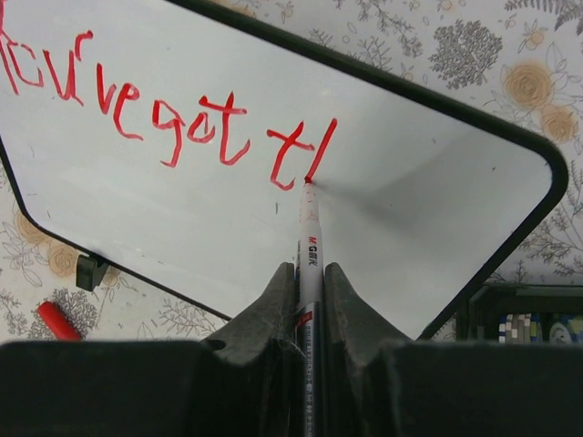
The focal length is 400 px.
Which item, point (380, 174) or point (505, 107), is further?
point (505, 107)

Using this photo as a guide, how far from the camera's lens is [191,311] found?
0.326 metres

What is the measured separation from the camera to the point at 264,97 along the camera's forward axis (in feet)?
0.561

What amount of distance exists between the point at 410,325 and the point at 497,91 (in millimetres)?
218

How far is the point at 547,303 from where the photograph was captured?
256 millimetres

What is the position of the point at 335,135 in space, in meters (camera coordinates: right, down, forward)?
(0.019, -0.036, 0.169)

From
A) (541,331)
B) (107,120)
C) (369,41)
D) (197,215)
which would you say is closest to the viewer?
(107,120)

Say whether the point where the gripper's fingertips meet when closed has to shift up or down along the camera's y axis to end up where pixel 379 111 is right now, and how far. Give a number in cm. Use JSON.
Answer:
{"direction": "up", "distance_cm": 6.3}

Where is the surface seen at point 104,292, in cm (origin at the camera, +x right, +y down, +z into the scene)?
(-15.5, 6.2, 33.3)

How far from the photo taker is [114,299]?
33.2 centimetres

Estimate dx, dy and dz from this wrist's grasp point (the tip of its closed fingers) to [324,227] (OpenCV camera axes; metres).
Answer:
(0.010, -0.016, 0.055)

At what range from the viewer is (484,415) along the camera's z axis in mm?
28

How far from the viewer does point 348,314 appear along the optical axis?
0.092 meters

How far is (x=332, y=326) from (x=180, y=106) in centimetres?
14.3

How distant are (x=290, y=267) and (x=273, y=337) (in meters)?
0.057

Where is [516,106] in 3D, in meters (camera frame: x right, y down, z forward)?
(0.187, -0.093, 0.318)

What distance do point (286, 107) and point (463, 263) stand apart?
0.360ft

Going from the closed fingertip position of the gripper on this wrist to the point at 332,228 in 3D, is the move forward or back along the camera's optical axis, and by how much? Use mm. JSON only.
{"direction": "forward", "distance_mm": 54}

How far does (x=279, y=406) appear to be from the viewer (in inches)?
3.06

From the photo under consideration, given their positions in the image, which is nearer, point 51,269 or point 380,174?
point 380,174

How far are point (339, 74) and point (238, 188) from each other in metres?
0.084

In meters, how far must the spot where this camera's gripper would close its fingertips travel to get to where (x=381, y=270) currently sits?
0.072

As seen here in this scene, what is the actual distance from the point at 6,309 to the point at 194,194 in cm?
23.4

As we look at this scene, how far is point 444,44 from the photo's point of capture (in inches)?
12.87

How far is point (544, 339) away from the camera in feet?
0.883

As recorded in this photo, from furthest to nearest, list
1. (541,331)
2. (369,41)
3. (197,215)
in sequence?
(369,41) → (541,331) → (197,215)

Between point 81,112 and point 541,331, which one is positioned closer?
point 81,112
